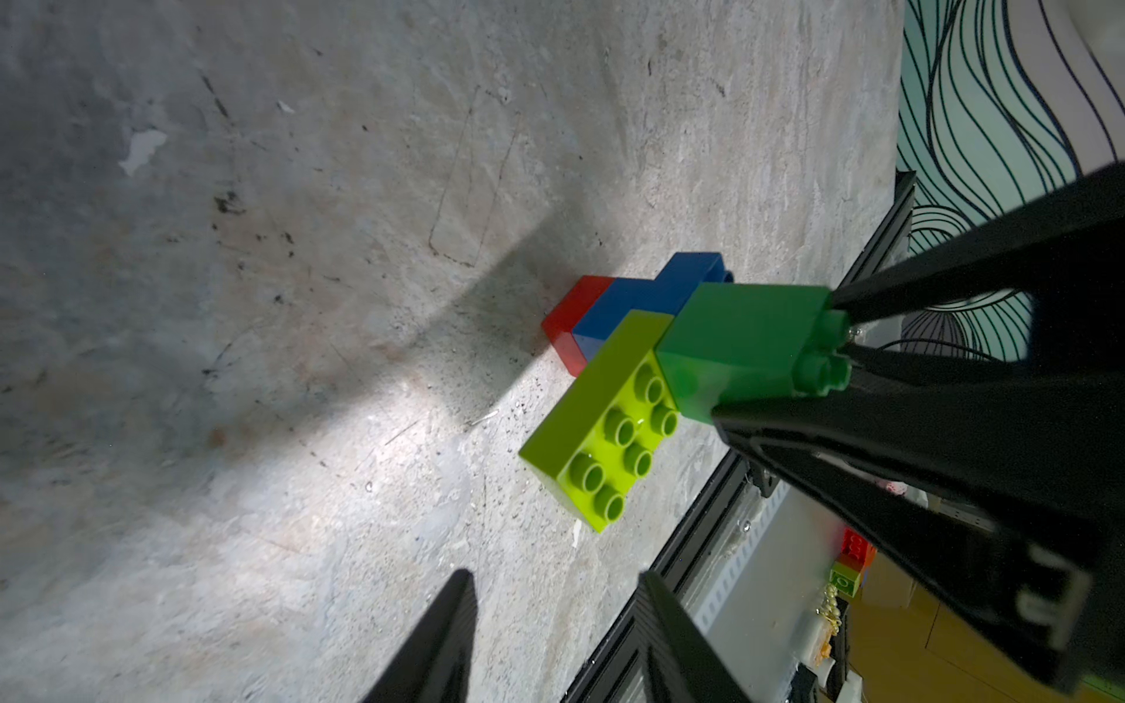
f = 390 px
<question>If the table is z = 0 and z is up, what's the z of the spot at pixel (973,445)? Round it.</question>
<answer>About 5 inches.</answer>
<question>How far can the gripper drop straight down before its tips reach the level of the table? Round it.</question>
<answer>About 3 inches.</answer>
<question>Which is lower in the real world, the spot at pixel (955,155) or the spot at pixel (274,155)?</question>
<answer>The spot at pixel (274,155).</answer>
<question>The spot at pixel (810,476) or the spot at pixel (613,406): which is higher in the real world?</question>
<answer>The spot at pixel (810,476).</answer>
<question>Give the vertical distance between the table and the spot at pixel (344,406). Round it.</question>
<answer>About 0 inches.</answer>
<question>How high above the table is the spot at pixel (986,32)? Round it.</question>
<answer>About 2 inches.</answer>
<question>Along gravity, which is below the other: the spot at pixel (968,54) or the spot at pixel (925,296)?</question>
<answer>The spot at pixel (968,54).</answer>
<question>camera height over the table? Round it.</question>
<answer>About 5 inches.</answer>
